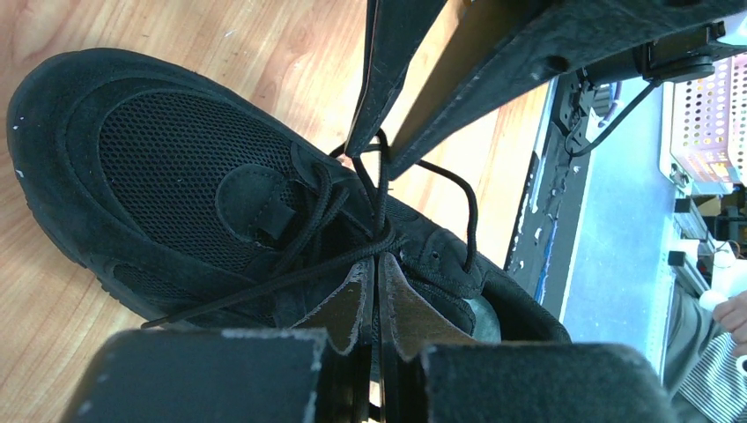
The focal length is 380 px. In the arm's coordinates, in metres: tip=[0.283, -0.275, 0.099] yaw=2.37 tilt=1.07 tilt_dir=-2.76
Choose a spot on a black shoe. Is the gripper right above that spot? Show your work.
Black shoe: pixel (185, 197)
Spot straight below the gripper: (282, 248)
Gap right in the image ≈ -0.064 m
Gap up in the image ≈ 0.021 m
Image right, in the arm's axes = (cos(yaw), sin(yaw)) = (cos(2.37), sin(2.37)) = (-0.717, 0.697)
Image up, in the arm's axes = (-sin(yaw), cos(yaw)) = (-0.697, -0.717)
Move = gap right · image right + gap up · image up = -0.064 · (-0.717, 0.697) + 0.021 · (-0.697, -0.717) = (0.031, -0.060) m
New position = tip + move = (0.283, -0.275) + (0.031, -0.060) = (0.314, -0.335) m
Distance to move = √(0.031² + (-0.060)²) = 0.068 m
Lined up (within 0.02 m)? 0.068 ≥ 0.02, so no
